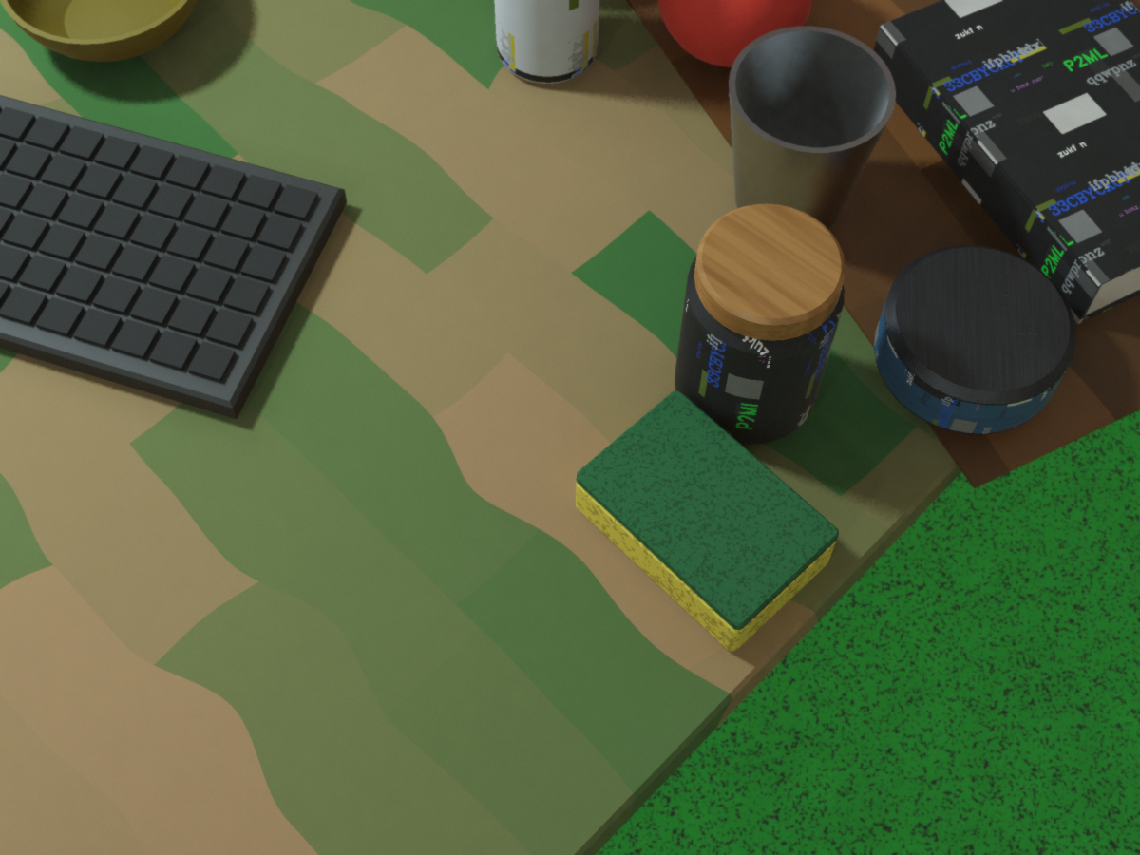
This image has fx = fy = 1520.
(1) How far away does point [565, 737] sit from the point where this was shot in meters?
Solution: 0.616 m.
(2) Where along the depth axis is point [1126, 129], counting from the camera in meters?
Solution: 0.732 m.
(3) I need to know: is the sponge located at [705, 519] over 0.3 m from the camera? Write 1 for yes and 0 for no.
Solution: 1
